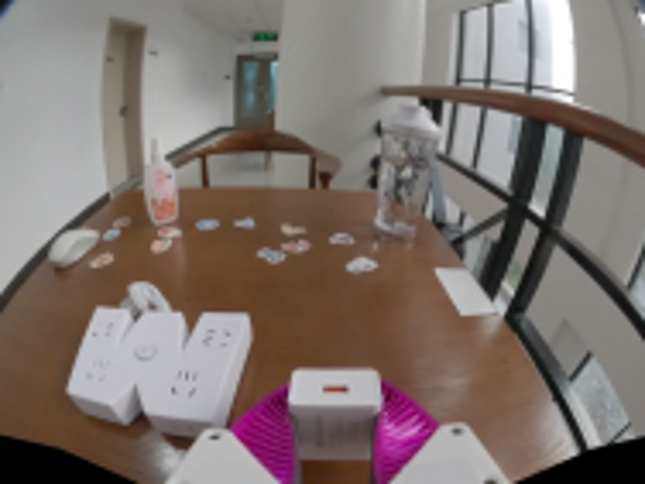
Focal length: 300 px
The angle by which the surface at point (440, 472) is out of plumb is 60 degrees.
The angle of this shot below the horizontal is 27 degrees.
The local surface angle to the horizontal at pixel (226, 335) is 1 degree.
